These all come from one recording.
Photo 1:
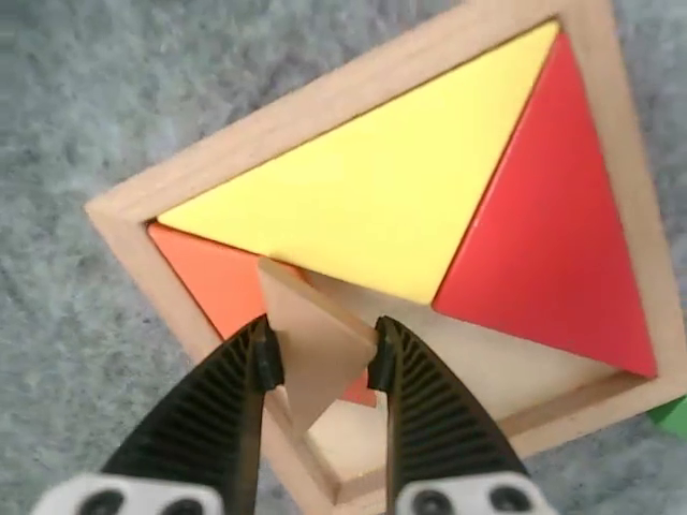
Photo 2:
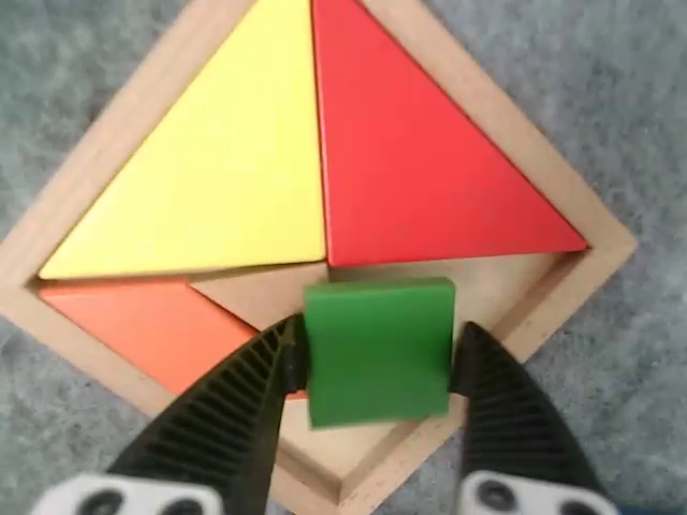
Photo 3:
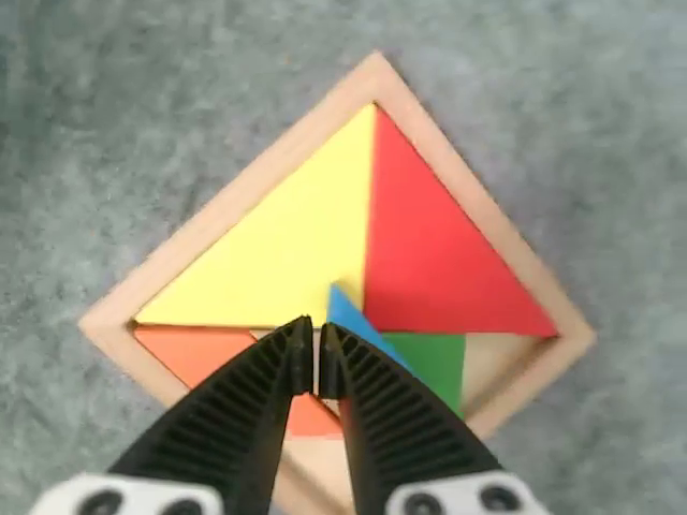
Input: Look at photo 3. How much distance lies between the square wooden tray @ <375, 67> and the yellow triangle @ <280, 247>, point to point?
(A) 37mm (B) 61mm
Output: (B) 61mm
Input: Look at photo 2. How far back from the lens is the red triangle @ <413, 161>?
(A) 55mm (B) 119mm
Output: (B) 119mm
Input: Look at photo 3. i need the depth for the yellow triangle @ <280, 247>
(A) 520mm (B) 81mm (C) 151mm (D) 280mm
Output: (C) 151mm
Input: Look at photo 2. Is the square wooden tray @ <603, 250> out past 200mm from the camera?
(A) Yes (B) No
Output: (B) No
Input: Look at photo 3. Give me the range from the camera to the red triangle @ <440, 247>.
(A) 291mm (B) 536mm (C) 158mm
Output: (C) 158mm
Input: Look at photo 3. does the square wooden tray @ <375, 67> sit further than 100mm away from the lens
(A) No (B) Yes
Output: (B) Yes
